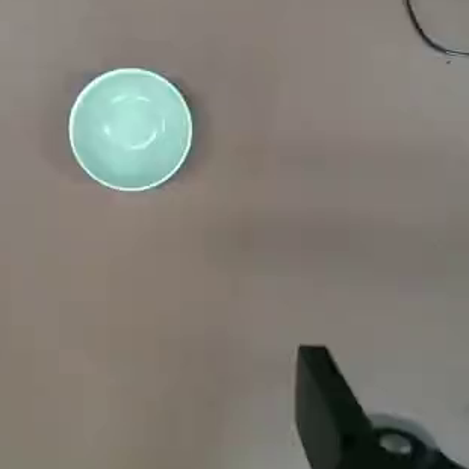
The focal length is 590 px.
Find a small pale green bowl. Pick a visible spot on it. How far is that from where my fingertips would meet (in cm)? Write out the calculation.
Where the fingertips would meet: pixel (127, 354), depth ~ 15.6 cm
Small pale green bowl: pixel (130, 121), depth ~ 62.0 cm
Forward = object depth - fingertip depth = 62.0 - 15.6 = 46.4 cm
Right of the fingertips ~ -2.1 cm
Down from the fingertips ~ -9.5 cm
Straight-line distance = sqrt(forward**2 + right**2 + down**2) = sqrt(46.4**2 + (-2.1)**2 + (-9.5)**2) = 47.4 cm
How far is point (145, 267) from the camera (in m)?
0.65
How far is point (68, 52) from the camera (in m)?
0.62
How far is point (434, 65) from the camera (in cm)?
61.9
